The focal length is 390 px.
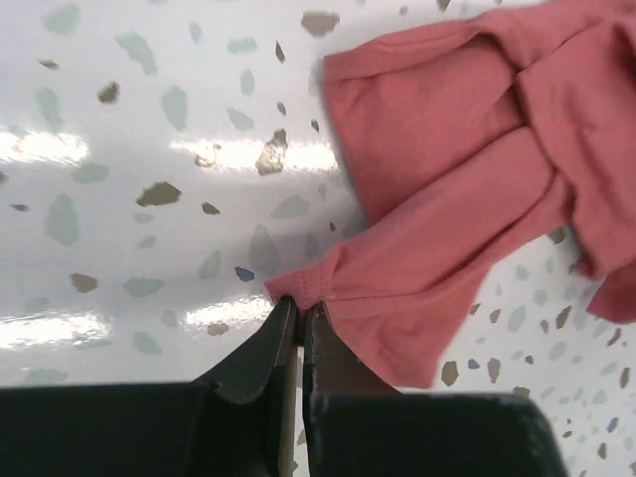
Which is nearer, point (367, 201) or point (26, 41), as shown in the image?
point (26, 41)

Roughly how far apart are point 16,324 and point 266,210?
0.122 m

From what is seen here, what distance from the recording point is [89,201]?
171 mm

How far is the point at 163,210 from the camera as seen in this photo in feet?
0.600

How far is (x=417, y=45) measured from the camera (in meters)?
0.195

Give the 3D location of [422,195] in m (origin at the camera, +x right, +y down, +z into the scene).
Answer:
(0.052, -0.024, 0.204)

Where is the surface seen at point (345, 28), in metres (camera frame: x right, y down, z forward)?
(0.011, -0.111, 0.200)

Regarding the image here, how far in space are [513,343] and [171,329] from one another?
23.8cm

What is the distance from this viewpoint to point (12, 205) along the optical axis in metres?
0.161

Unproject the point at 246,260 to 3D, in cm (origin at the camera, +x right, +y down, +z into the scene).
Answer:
(-4.0, 1.0, 20.2)

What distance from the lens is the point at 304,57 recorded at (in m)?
0.195

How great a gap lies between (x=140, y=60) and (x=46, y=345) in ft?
0.443

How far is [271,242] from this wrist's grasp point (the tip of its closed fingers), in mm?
65

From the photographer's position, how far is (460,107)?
8.35 inches

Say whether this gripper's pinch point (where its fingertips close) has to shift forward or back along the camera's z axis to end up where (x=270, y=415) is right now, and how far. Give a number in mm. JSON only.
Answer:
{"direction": "back", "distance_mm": 94}

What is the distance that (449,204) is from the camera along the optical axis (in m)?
0.208

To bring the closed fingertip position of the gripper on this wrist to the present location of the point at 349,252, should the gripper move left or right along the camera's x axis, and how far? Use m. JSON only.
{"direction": "right", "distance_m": 0.020}

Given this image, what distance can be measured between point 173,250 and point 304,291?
80 millimetres

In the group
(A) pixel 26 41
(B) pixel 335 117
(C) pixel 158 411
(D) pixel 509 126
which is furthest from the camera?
(D) pixel 509 126

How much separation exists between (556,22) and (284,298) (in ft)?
0.761

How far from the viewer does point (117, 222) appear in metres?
0.176

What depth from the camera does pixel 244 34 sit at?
18.3cm

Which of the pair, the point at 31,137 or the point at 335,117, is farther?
the point at 335,117

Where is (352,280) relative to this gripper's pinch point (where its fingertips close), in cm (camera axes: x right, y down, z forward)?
(2.2, -0.5, 4.2)

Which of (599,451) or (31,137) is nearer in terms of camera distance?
(31,137)

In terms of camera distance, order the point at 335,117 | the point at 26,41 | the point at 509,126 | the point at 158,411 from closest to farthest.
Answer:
1. the point at 158,411
2. the point at 26,41
3. the point at 335,117
4. the point at 509,126

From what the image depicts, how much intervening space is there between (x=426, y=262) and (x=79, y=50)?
0.190m
